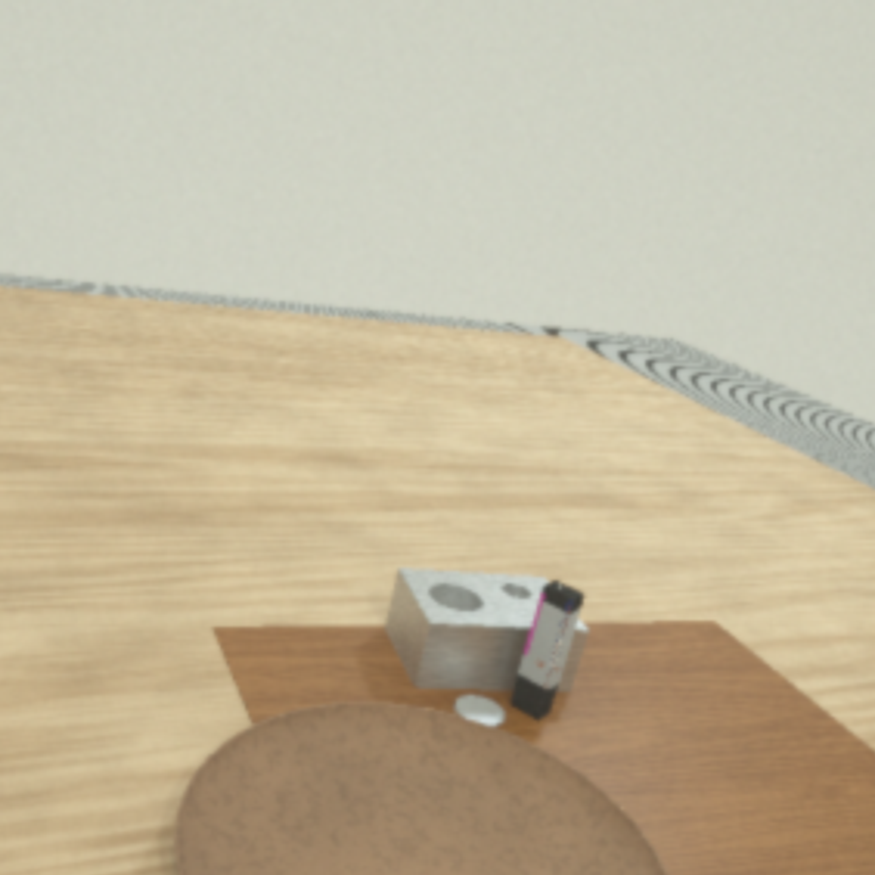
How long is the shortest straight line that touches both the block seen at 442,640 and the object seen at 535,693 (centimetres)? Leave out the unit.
0.6
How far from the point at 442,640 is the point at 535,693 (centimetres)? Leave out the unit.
4.3
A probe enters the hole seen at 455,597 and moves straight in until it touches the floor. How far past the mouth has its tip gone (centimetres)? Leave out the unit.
1.0
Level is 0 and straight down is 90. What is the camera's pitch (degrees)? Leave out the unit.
17
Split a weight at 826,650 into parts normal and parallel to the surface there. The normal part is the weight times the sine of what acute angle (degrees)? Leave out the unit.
90
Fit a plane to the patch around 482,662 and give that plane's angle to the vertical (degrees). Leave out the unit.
0
